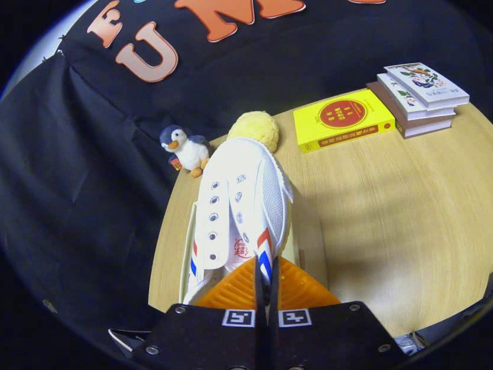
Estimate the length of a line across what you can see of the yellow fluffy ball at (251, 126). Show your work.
True size ~ 13.6 cm
Edges: (235, 122), (280, 135)
Size in the image = sqrt((280 - 235)**2 + (135 - 122)**2) = 47 px
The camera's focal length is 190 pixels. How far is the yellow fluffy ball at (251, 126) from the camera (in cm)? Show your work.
Distance from the camera = focal length * true size / size in the image = 190 * 13.6 / 47 = 55.0 cm
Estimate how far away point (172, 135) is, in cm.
58.8
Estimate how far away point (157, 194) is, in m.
1.03
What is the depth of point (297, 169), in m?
0.50
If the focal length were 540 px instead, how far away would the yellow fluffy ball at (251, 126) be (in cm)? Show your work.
Distance from the camera = focal length * true size / size in the image = 540 * 13.6 / 47 = 156.3 cm
